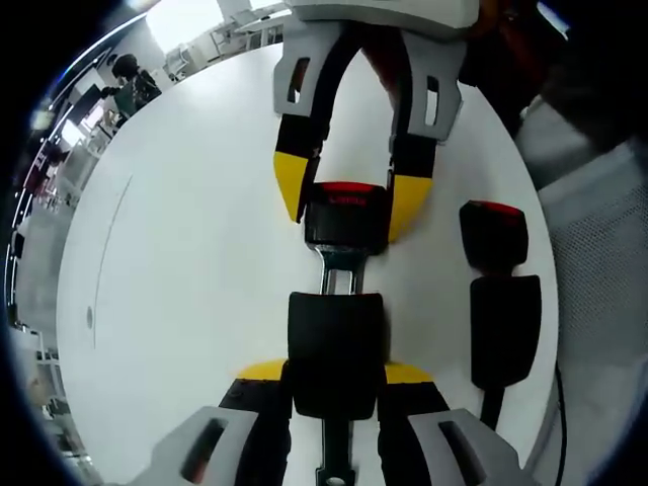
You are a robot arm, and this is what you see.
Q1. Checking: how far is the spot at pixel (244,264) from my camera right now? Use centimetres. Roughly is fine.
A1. approx. 15 centimetres

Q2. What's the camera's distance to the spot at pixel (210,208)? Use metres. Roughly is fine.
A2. approx. 0.16 metres

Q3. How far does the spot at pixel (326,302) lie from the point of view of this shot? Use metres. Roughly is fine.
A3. approx. 0.11 metres

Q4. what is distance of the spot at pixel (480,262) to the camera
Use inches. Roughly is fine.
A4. approx. 5 inches

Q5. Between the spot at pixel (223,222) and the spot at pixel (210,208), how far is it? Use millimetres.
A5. approx. 25 millimetres

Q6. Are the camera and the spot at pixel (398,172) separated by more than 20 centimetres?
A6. nope

